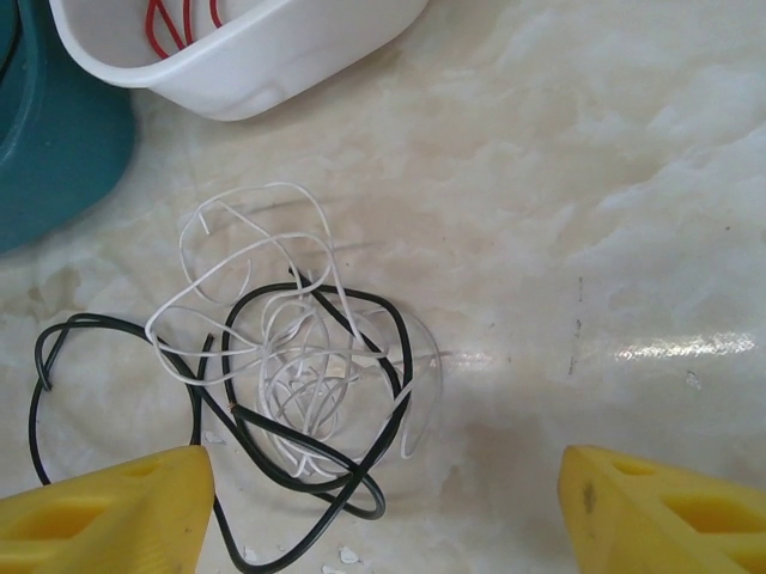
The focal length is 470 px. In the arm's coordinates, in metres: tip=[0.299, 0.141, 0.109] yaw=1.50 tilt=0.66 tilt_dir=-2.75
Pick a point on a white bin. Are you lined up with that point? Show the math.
White bin: pixel (275, 48)
Where the gripper would land if lowered vertically: (466, 410)
Offset right in the picture ≈ -0.059 m
Offset up in the picture ≈ 0.136 m
Picture right, in the arm's axes = (cos(yaw), sin(yaw)) = (cos(1.50), sin(1.50)) = (0.071, 0.997)
Picture up, in the arm's axes = (-sin(yaw), cos(yaw)) = (-0.997, 0.071)
Move = offset right × picture right + offset up × picture up = -0.059 × (0.071, 0.997) + 0.136 × (-0.997, 0.071) = (-0.140, -0.049) m
Target = tip + move = (0.299, 0.141) + (-0.140, -0.049) = (0.159, 0.092) m
Distance to move = √((-0.140)² + (-0.049)²) = 0.148 m
Lined up (within 0.02 m)? 0.148 ≥ 0.02, so no
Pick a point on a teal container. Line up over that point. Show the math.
Teal container: pixel (67, 124)
Where the gripper would land if lowered vertically: (466, 410)
Offset right in the picture ≈ -0.160 m
Offset up in the picture ≈ 0.122 m
Picture right, in the arm's axes = (cos(yaw), sin(yaw)) = (cos(1.50), sin(1.50)) = (0.071, 0.997)
Picture up, in the arm's axes = (-sin(yaw), cos(yaw)) = (-0.997, 0.071)
Move = offset right × picture right + offset up × picture up = -0.160 × (0.071, 0.997) + 0.122 × (-0.997, 0.071) = (-0.133, -0.151) m
Target = tip + move = (0.299, 0.141) + (-0.133, -0.151) = (0.166, -0.010) m
Distance to move = √((-0.133)² + (-0.151)²) = 0.201 m
Lined up before moving (within 0.02 m)? 0.201 ≥ 0.02, so no
